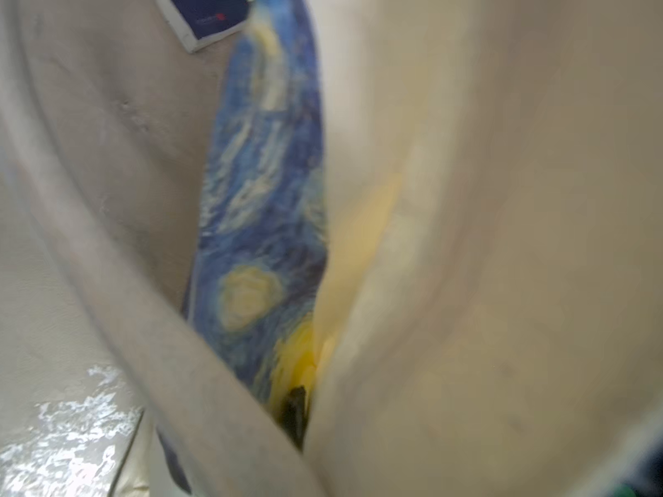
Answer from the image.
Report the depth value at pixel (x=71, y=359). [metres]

approximately 0.16 metres

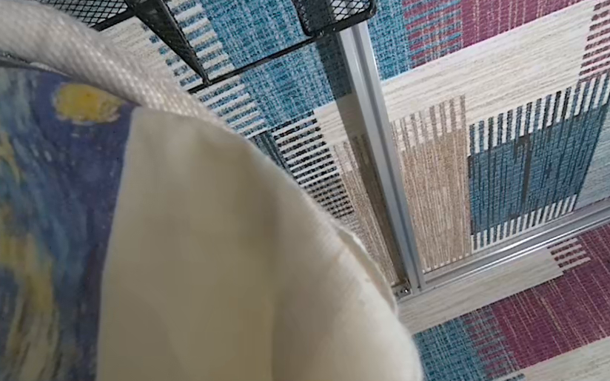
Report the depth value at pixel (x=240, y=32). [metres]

approximately 0.53 metres

